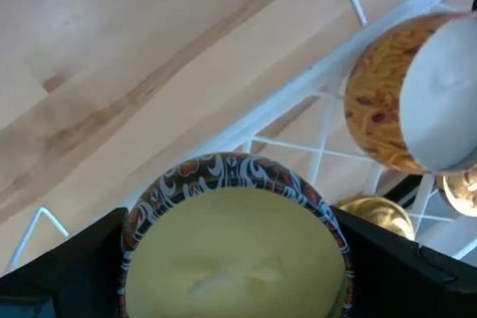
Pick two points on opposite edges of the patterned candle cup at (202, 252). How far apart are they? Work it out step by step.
Physical span ≈ 5.7 cm
Edge pixels: (123, 252), (349, 252)
Apparent span = 349 - 123 = 226 px
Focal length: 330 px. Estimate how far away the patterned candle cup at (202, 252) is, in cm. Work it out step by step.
Distance = focal length × physical span / apparent span = 330 × 5.7 / 226 = 8.3 cm
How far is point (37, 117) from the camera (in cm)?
25.1
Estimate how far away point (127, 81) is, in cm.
26.0
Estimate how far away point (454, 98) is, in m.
0.128
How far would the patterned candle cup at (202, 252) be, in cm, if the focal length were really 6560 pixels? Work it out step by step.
Distance = focal length × physical span / apparent span = 6560 × 5.7 / 226 = 165.5 cm
